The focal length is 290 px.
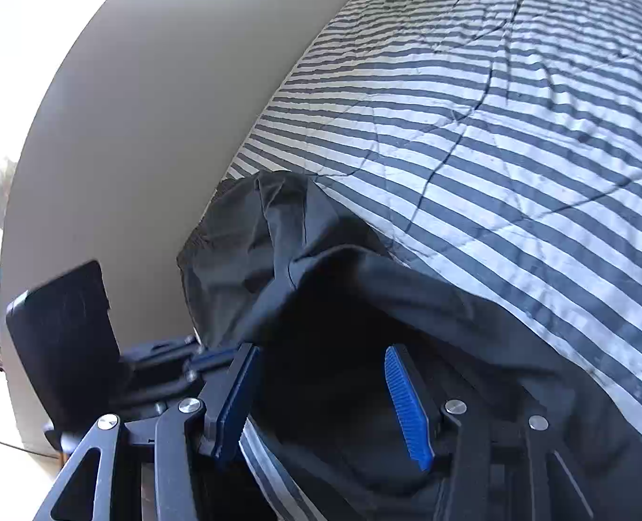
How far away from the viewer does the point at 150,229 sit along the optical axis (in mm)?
531

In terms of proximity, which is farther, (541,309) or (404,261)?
(404,261)

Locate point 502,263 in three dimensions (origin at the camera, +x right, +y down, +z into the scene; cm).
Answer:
(10.9, 0.1, 15.1)

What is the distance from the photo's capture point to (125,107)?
386 mm

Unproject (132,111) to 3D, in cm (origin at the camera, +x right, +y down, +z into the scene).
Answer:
(-34.3, -27.6, 39.8)

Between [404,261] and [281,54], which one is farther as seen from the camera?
[281,54]

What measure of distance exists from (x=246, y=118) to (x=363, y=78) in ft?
1.024

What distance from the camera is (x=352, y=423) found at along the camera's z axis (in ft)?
0.569

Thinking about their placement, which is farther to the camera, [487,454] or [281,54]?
[281,54]

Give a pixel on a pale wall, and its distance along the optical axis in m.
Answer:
(155, 113), 0.427 m

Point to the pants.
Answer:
(321, 278)

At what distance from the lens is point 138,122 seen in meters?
0.416

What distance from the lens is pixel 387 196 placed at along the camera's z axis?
0.757 ft

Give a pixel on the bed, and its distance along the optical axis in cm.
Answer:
(509, 113), 16.9 cm

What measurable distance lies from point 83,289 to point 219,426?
158 mm

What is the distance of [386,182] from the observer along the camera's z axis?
236 mm

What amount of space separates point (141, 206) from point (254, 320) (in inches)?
19.56

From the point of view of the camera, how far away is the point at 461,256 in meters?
0.172

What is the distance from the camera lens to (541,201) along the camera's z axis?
141mm

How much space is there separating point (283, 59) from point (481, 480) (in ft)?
2.213
